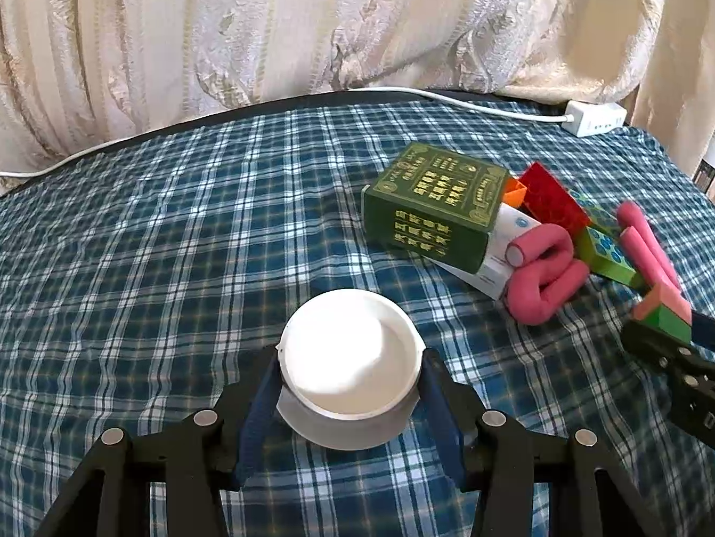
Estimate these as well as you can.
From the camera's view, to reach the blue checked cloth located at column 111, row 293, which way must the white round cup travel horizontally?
Left.
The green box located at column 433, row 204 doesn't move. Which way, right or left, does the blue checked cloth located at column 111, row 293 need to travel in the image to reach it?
Right.
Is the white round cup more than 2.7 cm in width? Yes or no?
Yes.
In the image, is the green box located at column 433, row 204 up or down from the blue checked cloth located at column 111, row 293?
Up.
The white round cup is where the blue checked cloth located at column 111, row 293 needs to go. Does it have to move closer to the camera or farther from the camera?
Closer.
